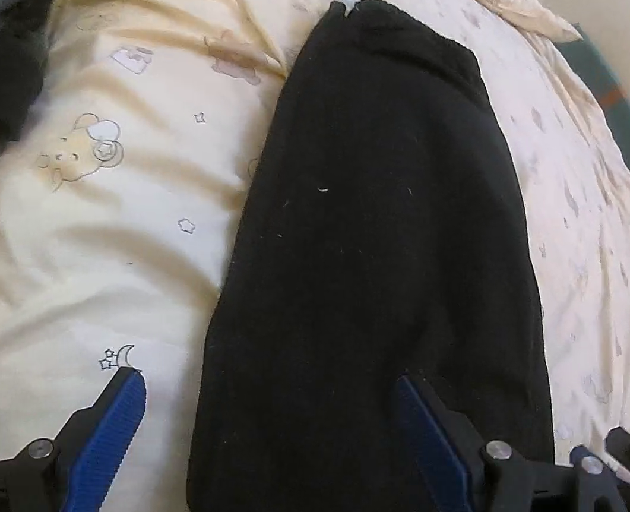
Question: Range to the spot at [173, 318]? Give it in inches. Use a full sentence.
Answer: The estimated depth of the spot at [173, 318] from the camera is 6.8 inches.

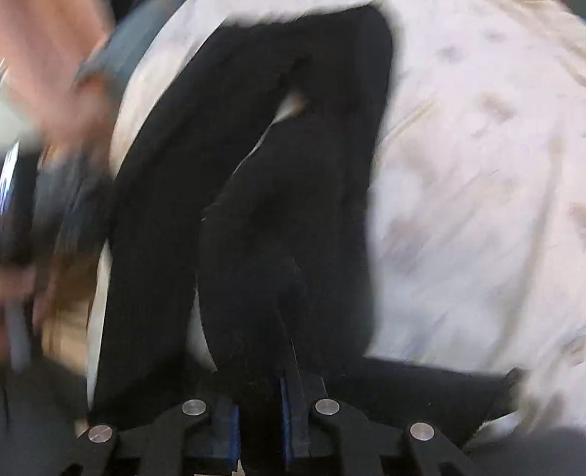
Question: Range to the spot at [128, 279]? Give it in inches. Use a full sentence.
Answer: The estimated depth of the spot at [128, 279] from the camera is 16.5 inches.

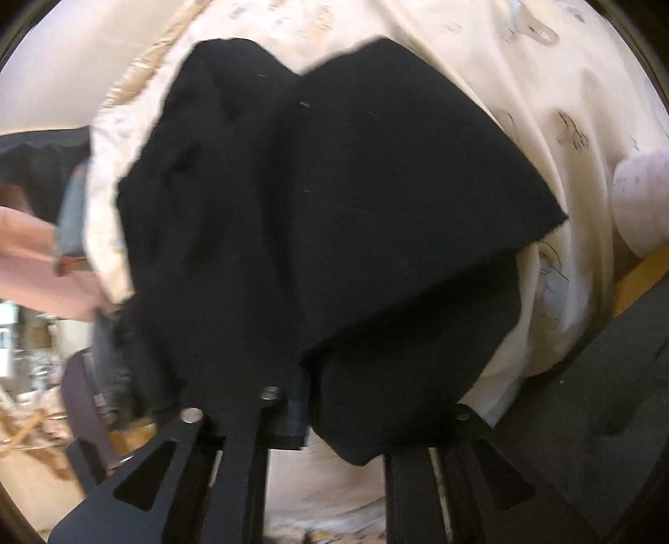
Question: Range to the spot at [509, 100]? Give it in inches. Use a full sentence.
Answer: The estimated depth of the spot at [509, 100] from the camera is 4.1 inches.

